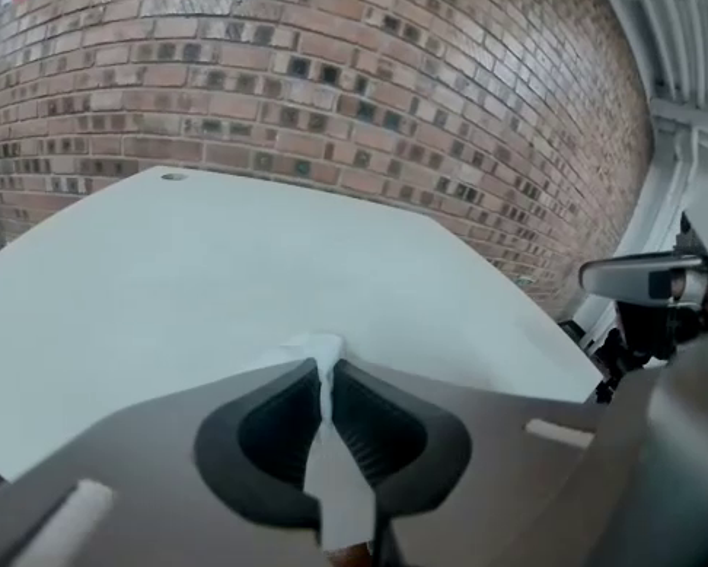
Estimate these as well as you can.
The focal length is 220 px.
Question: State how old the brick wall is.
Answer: Can't tell from the photo

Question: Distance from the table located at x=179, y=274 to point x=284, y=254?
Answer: about 11.8 cm

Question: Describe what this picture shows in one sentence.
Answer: A wrist-style camera looks past a gripper with dark, ribbed fingers pinching something white over a pale tabletop, with a brick wall behind it and some equipment at the right.

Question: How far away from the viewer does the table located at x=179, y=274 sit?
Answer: about 16.3 cm

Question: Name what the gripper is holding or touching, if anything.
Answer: A thin, white, flexible-looking item

